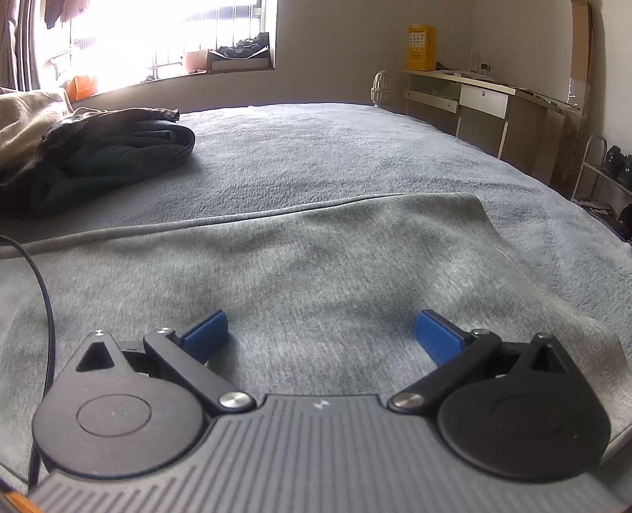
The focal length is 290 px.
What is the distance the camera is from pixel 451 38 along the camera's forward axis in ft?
4.649

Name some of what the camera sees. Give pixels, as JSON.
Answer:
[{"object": "black cable", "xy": [44, 284]}, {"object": "desk", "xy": [479, 85]}]

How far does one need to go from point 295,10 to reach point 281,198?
1682 millimetres

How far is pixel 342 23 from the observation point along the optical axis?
131.6 cm

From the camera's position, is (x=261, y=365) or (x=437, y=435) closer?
(x=437, y=435)

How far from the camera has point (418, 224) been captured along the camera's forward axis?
221mm

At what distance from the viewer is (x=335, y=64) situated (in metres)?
1.436

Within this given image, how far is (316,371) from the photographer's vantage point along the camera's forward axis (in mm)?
126

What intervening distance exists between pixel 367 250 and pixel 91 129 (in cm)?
40.2

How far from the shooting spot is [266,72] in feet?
4.549

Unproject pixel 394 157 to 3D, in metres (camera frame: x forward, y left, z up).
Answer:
(0.400, -0.105, 0.148)

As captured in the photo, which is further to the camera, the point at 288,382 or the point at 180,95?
the point at 180,95

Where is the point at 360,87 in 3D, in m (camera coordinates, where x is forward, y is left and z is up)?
(1.522, -0.231, 1.026)

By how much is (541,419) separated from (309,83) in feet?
5.791

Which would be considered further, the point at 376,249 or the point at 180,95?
the point at 180,95

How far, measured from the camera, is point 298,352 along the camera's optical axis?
13.8cm

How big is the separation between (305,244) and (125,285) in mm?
131

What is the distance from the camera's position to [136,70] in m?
1.460
